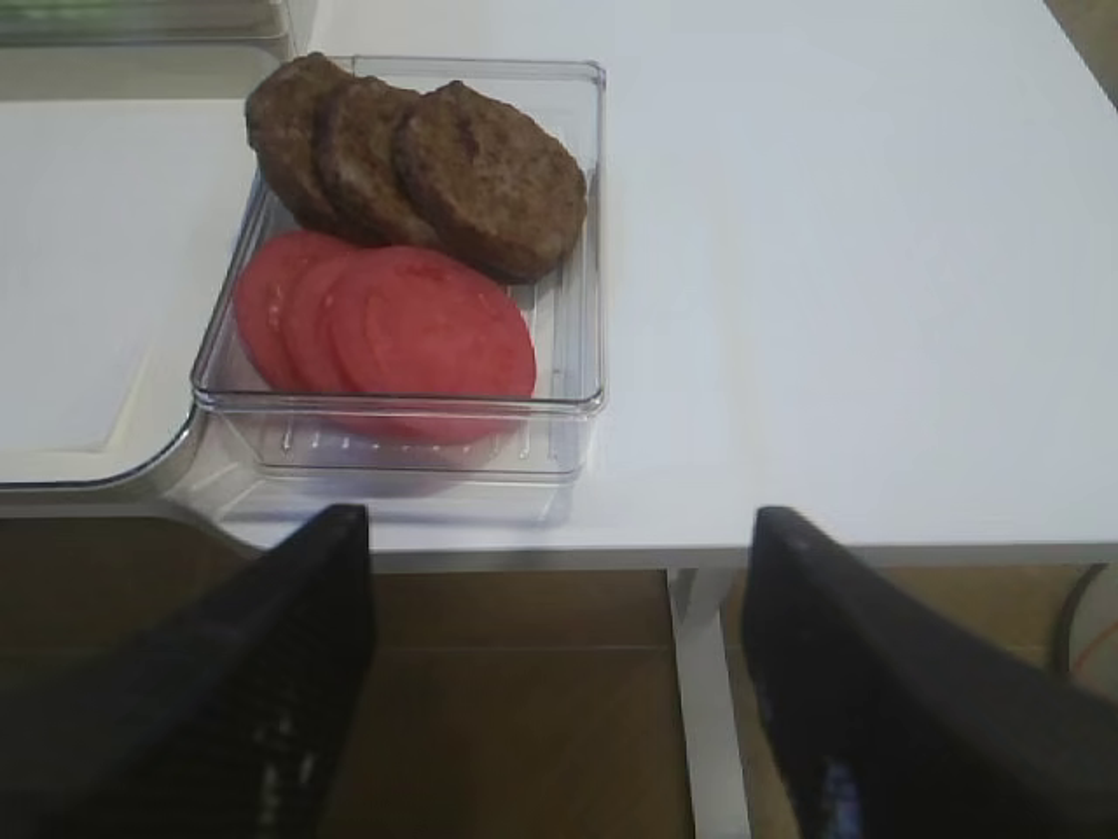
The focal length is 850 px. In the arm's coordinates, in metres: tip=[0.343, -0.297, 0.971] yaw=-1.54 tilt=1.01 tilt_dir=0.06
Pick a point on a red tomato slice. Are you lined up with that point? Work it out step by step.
Red tomato slice: at (269, 275)
Where the gripper would land, going straight down: (576, 798)
Error right in the image: about -0.107 m
Error up in the image: about 0.162 m
Image right, in the arm's axes = (cos(yaw), sin(yaw)) = (cos(-1.54), sin(-1.54)) = (0.031, -1.000)
Image up, in the arm's axes = (-sin(yaw), cos(yaw)) = (1.000, 0.031)
Move = error right * image right + error up * image up = -0.107 * (0.031, -1.000) + 0.162 * (1.000, 0.031) = (0.159, 0.112) m
New position = tip + move = (0.343, -0.297) + (0.159, 0.112) = (0.502, -0.185) m
Distance to move = sqrt(0.159^2 + 0.112^2) = 0.194 m
Lined up (within 0.02 m)? 0.194 >= 0.02, so no
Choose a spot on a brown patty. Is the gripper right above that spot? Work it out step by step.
Brown patty: at (498, 187)
Where the gripper would land, going straight down: (576, 798)
Error right in the image: about -0.029 m
Error up in the image: about 0.223 m
Image right, in the arm's axes = (cos(yaw), sin(yaw)) = (cos(-1.54), sin(-1.54)) = (0.031, -1.000)
Image up, in the arm's axes = (-sin(yaw), cos(yaw)) = (1.000, 0.031)
Move = error right * image right + error up * image up = -0.029 * (0.031, -1.000) + 0.223 * (1.000, 0.031) = (0.222, 0.036) m
New position = tip + move = (0.343, -0.297) + (0.222, 0.036) = (0.565, -0.261) m
Distance to move = sqrt(0.222^2 + 0.036^2) = 0.225 m
Lined up (within 0.02 m)? 0.225 >= 0.02, so no
